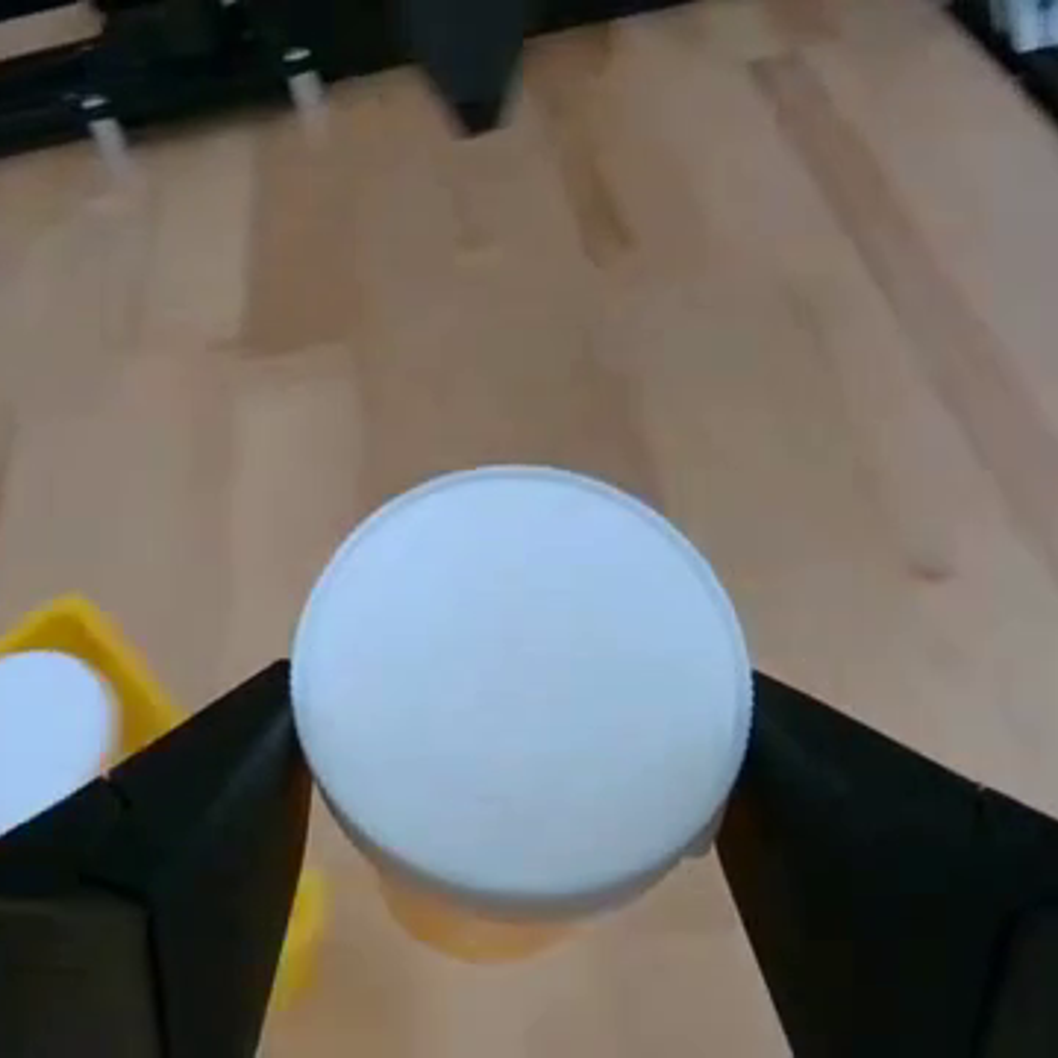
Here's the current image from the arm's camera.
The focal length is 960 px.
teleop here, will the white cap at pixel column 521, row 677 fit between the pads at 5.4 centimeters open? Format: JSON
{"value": true}

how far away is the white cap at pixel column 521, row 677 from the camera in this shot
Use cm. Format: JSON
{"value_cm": 8.8}

